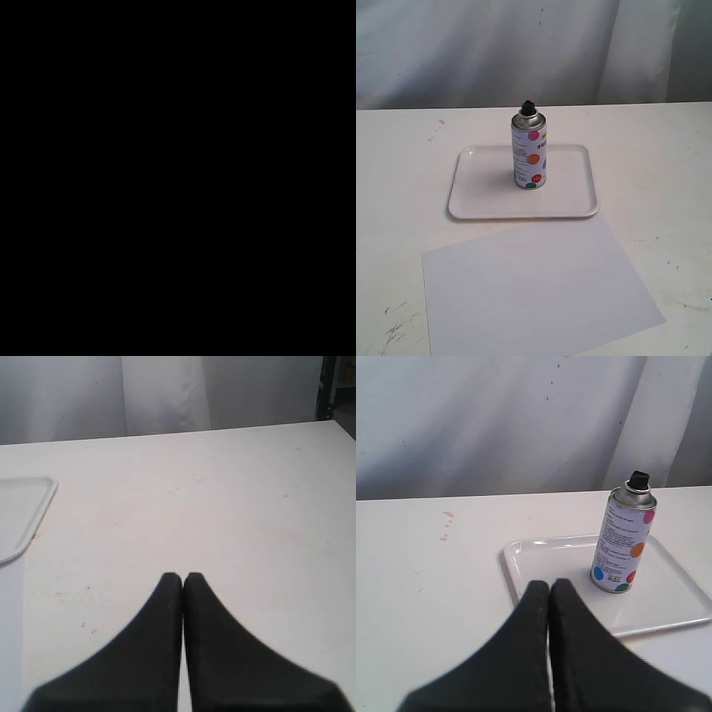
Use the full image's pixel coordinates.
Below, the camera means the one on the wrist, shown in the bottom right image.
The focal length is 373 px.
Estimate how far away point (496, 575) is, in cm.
54.1
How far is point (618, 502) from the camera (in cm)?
46.5
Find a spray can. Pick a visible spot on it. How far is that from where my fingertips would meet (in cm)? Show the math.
Where the fingertips would meet: at (553, 621), depth ≈ 12.0 cm
Spray can: at (624, 544), depth ≈ 48.7 cm
Forward = object depth - fingertip depth = 48.7 - 12.0 = 36.7 cm
Right of the fingertips ≈ 9.7 cm
Down from the fingertips ≈ -0.3 cm
Straight-line distance = sqrt(forward^2 + right^2 + down^2) = sqrt(36.7^2 + 9.7^2 + (-0.3)^2) = 38.0 cm
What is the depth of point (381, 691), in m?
0.373
